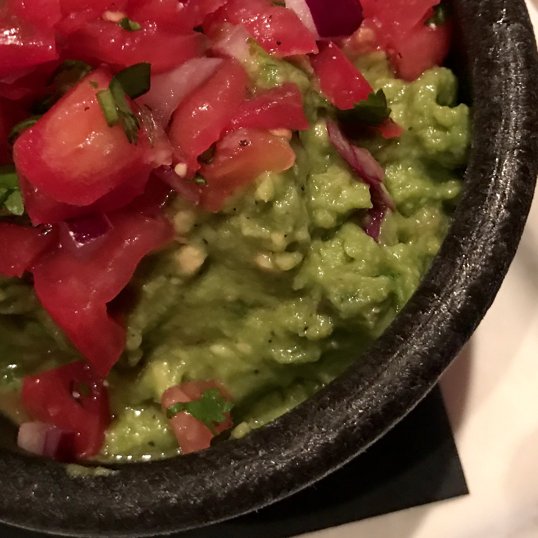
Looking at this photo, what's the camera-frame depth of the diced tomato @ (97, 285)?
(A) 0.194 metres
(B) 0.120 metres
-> A
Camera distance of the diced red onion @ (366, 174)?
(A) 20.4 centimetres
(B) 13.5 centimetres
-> A
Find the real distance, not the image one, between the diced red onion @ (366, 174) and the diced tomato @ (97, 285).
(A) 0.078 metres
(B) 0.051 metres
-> B
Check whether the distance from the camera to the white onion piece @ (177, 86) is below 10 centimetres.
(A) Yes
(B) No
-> B
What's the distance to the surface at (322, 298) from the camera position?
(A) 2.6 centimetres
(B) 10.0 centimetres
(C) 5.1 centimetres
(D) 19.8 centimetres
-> D
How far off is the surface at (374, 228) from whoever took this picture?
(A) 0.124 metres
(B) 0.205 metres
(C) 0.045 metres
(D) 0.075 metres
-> B
